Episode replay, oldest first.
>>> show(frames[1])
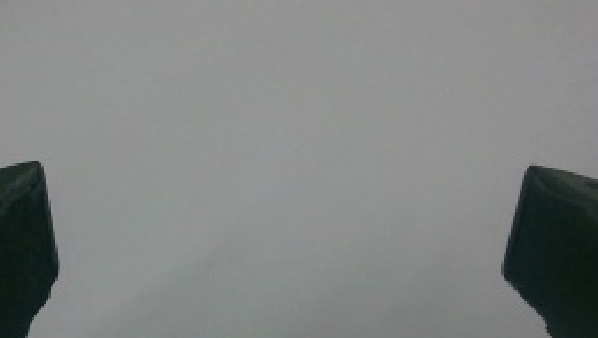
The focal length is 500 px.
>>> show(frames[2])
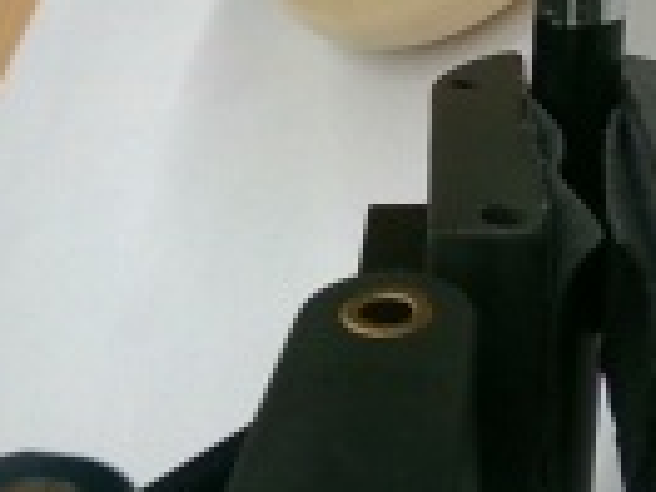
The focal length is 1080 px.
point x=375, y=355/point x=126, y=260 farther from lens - point x=126, y=260
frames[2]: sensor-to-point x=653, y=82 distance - 0.10 m
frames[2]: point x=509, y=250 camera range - 0.08 m
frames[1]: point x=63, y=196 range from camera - 0.21 m
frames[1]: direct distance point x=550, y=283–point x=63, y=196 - 0.19 m
